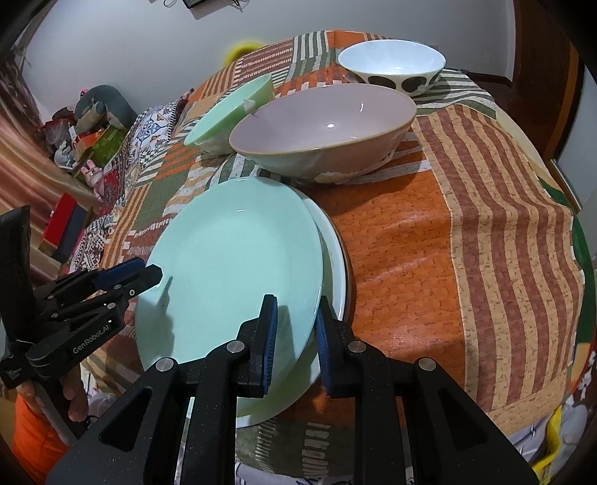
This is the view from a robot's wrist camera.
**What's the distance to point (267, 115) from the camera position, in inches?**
About 8.1 in

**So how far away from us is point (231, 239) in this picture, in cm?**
About 17.1 cm

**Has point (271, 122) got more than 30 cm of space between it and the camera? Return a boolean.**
False

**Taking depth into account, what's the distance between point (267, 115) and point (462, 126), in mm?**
About 197 mm

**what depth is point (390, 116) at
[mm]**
About 158 mm

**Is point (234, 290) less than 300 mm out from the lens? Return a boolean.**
True

